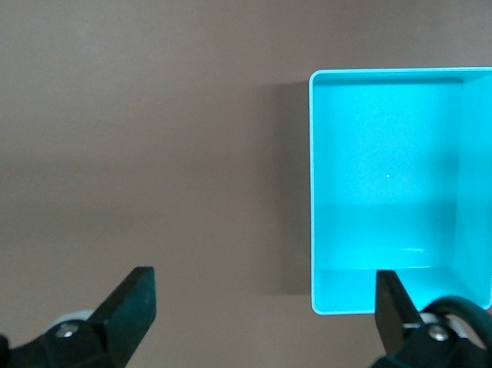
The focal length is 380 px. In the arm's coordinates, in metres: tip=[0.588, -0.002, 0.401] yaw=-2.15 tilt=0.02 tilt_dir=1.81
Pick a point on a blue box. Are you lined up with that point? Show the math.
Blue box: pixel (408, 141)
Going straight down, the gripper lands at: (286, 146)
Gap right in the image ~ 0.183 m
Gap up in the image ~ 0.005 m
Image right, in the arm's axes = (cos(yaw), sin(yaw)) = (cos(-2.15), sin(-2.15)) = (-0.547, -0.837)
Image up, in the arm's axes = (-sin(yaw), cos(yaw)) = (0.837, -0.547)
Move = gap right * image right + gap up * image up = 0.183 * (-0.547, -0.837) + 0.005 * (0.837, -0.547) = (-0.096, -0.156) m
Goal = tip + move = (0.588, -0.002) + (-0.096, -0.156) = (0.492, -0.158) m
Length of the move = sqrt((-0.096)**2 + (-0.156)**2) = 0.183 m
Lined up (within 0.02 m)? 0.183 >= 0.02, so no
